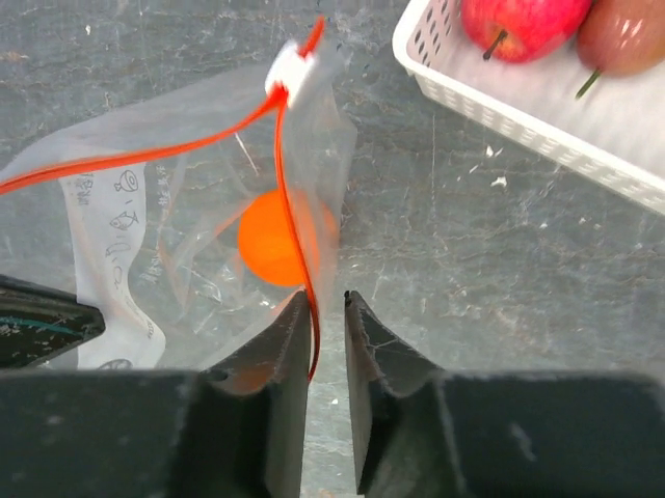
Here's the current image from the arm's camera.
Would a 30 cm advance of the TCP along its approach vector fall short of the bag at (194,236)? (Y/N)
N
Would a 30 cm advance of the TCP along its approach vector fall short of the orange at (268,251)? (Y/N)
N
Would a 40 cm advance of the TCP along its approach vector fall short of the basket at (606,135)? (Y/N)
N
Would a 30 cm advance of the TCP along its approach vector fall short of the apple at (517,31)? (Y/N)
N
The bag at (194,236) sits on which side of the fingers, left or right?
left
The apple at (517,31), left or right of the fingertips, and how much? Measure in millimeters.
119 to the right
